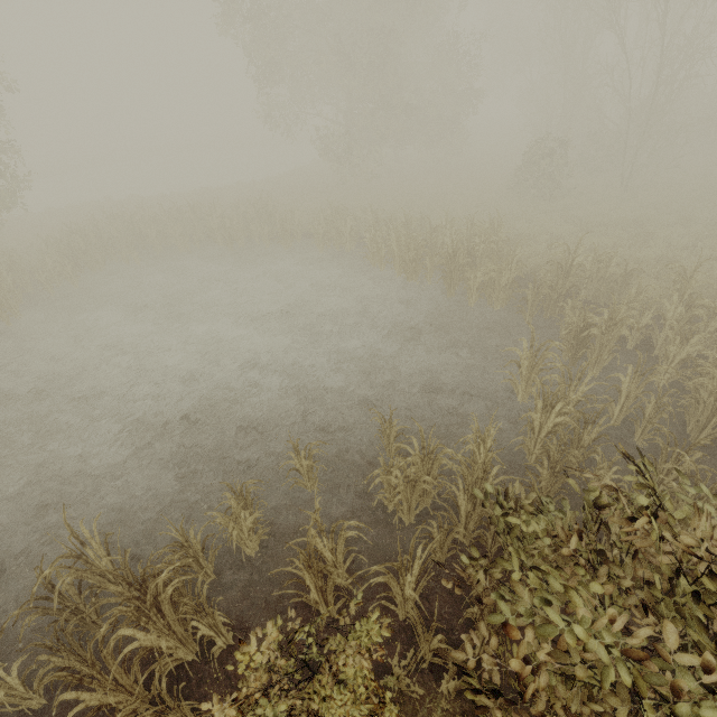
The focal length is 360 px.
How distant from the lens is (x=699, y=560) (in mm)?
2555

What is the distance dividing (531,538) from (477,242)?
1057 cm

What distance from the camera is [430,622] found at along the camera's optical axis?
4.88 meters

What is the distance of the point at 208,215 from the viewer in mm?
17578

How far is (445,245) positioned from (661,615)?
11149mm

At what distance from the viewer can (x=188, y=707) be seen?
371cm

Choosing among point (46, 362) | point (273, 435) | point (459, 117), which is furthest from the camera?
point (459, 117)

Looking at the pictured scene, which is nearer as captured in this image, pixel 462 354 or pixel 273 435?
pixel 273 435

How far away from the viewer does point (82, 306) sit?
14.0m

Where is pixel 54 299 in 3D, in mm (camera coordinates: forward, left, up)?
(14680, 12455, 2408)

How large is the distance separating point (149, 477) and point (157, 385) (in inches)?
125

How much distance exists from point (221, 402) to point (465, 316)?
24.6 ft

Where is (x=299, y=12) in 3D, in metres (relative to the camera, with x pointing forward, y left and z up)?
(21.86, 3.59, 21.07)

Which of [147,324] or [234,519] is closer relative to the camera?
[234,519]

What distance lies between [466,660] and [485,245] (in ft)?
36.5

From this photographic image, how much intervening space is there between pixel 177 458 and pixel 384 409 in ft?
15.0

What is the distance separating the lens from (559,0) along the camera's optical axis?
2127 cm

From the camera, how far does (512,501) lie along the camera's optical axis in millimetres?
3742

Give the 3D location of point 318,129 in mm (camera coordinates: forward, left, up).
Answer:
(22891, 2539, 14629)

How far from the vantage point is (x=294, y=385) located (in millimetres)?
9180

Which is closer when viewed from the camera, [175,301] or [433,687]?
[433,687]

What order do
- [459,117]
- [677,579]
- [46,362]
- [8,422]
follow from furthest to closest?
[459,117] → [46,362] → [8,422] → [677,579]

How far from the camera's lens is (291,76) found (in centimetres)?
2212
